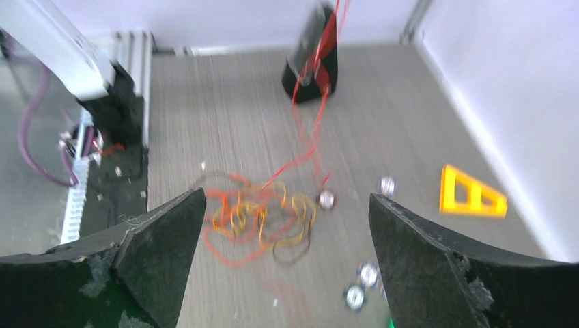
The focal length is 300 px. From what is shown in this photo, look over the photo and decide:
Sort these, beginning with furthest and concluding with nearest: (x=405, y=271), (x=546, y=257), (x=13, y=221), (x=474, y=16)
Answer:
(x=474, y=16)
(x=546, y=257)
(x=13, y=221)
(x=405, y=271)

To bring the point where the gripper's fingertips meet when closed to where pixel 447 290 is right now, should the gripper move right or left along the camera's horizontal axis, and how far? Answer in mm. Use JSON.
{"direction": "right", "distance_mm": 44}

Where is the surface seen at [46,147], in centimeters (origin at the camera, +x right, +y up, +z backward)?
(-46.0, 3.3, -54.8)

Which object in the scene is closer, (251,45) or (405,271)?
(405,271)

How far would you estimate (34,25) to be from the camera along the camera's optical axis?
1.145 feet

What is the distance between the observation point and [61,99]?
23.87 inches

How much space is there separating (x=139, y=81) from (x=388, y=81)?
58.8 cm

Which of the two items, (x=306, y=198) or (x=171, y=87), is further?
(x=171, y=87)

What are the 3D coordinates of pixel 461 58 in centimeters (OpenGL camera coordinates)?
(42.0, 26.2, -72.0)

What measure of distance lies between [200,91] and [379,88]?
0.43 metres

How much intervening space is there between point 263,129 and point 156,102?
240 millimetres

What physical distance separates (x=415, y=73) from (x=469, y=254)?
2.614 ft

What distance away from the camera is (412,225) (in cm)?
9.9

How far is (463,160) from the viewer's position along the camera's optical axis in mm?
640

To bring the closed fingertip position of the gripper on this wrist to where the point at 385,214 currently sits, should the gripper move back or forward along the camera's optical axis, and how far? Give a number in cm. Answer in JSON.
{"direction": "back", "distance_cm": 2.6}

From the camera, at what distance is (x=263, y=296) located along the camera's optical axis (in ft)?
1.51

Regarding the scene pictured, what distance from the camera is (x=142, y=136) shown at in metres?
0.58

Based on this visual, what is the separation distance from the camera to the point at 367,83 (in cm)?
73.1

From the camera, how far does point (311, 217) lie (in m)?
0.54

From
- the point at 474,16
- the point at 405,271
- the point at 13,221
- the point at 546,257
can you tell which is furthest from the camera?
the point at 474,16

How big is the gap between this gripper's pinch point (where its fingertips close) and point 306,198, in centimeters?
40.9

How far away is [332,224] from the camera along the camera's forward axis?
21.01 inches

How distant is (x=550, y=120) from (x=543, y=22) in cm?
17.8

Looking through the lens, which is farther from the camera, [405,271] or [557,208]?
[557,208]

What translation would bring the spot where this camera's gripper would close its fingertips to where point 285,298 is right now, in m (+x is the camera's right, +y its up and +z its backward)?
(-0.006, -0.194, -0.313)

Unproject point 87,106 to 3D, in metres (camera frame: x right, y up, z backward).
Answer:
(-0.315, 0.090, -0.454)

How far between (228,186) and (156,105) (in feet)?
0.82
